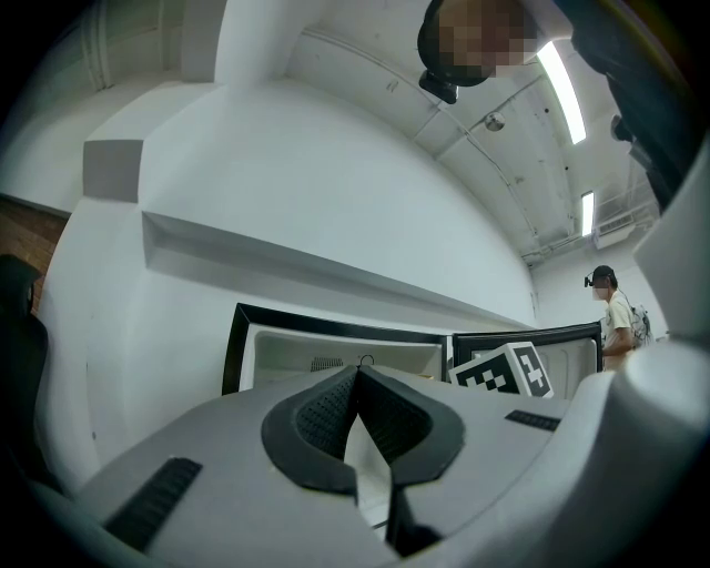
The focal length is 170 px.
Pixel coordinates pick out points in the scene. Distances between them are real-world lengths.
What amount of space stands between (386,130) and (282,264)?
1480mm

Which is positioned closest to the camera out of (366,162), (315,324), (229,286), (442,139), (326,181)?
(315,324)

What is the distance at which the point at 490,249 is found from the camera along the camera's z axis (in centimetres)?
156.2

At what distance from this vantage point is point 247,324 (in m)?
0.183

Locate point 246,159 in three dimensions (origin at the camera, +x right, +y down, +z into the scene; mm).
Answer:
(-435, -494, 504)

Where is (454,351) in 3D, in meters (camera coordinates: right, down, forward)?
(0.204, 0.142, 0.306)

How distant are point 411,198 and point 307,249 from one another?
0.784m

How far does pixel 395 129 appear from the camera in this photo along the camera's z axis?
1255mm

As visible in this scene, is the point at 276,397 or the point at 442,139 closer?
the point at 276,397

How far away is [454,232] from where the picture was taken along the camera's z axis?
1.144 meters

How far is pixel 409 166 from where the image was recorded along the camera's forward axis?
3.618 feet

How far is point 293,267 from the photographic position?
2.162 feet

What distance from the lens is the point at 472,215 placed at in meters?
1.518

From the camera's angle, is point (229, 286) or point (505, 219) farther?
point (505, 219)

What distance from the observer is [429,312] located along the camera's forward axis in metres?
1.020

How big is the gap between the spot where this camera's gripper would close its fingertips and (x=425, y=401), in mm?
52

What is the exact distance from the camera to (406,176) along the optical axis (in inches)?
40.34

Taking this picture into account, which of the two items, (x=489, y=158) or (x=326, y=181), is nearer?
(x=326, y=181)

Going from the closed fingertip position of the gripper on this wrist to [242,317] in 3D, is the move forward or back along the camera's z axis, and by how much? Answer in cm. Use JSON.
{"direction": "forward", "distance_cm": 7.1}

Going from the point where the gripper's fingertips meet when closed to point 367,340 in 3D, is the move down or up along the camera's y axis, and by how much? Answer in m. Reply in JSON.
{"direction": "down", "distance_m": 0.039}

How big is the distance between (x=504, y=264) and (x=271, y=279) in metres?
2.518

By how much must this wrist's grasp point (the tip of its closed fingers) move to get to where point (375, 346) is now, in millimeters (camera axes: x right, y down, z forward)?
(25, 57, 170)

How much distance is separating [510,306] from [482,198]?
4.916 ft

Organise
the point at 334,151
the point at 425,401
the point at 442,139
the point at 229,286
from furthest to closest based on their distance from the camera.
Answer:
the point at 442,139, the point at 334,151, the point at 229,286, the point at 425,401

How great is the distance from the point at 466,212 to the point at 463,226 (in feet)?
1.102

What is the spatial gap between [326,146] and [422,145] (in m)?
1.292

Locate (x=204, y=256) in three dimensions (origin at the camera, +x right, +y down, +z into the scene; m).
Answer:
(-0.565, -0.099, 0.495)
